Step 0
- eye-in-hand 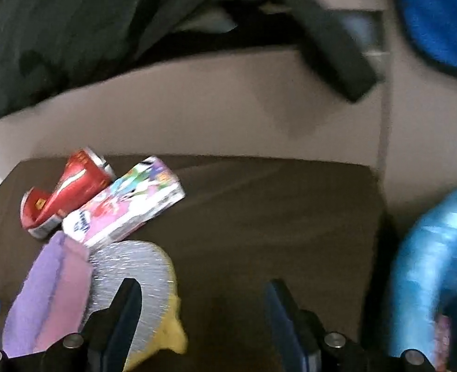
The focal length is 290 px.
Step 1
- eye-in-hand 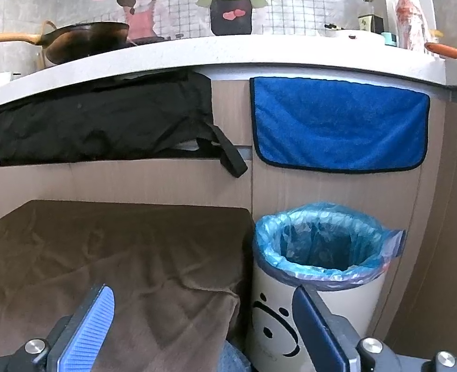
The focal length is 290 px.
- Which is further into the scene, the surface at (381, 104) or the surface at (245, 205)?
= surface at (245, 205)
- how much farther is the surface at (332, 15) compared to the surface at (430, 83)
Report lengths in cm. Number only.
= 45.4
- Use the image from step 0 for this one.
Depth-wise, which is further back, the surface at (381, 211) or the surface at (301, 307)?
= surface at (381, 211)
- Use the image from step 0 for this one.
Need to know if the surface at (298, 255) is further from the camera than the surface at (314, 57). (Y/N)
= Y
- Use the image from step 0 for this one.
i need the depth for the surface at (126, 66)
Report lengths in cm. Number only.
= 24.0
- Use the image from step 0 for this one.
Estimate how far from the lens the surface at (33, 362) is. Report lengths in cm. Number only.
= 5.4
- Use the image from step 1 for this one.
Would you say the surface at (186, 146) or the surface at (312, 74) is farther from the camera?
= surface at (186, 146)
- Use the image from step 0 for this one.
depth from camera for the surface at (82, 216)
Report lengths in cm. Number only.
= 23.0
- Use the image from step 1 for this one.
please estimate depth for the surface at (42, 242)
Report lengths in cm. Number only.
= 43.4
